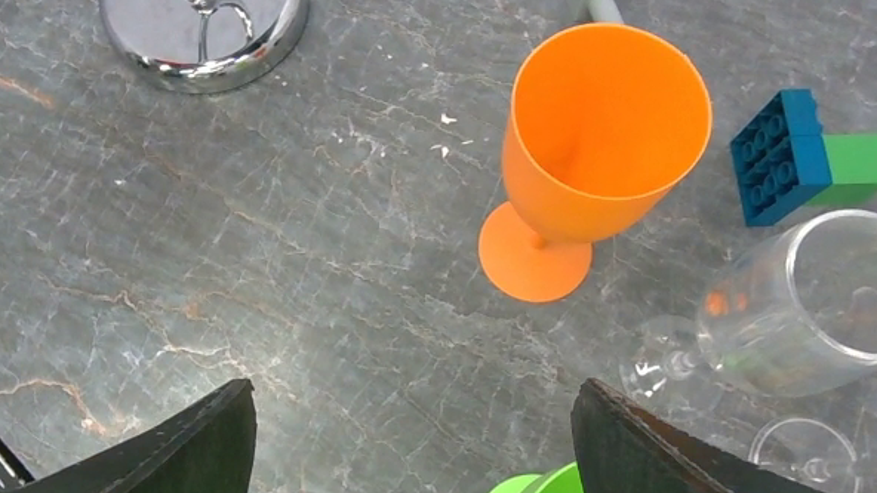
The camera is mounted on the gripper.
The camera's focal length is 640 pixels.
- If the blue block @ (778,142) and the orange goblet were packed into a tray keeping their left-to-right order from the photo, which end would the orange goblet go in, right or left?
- Left.
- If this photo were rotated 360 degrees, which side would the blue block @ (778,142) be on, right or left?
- Right.
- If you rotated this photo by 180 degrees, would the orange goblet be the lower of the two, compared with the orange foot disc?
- Yes.
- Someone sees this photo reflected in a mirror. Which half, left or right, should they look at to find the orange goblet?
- Left.
